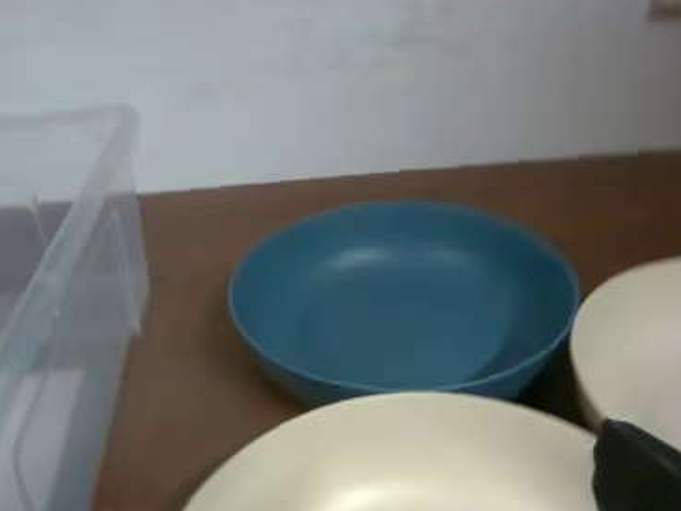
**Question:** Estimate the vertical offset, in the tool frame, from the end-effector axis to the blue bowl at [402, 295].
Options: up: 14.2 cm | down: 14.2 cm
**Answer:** down: 14.2 cm

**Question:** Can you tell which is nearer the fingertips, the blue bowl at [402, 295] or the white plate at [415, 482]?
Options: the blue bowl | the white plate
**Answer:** the white plate

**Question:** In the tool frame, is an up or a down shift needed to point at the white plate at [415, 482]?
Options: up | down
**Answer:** down

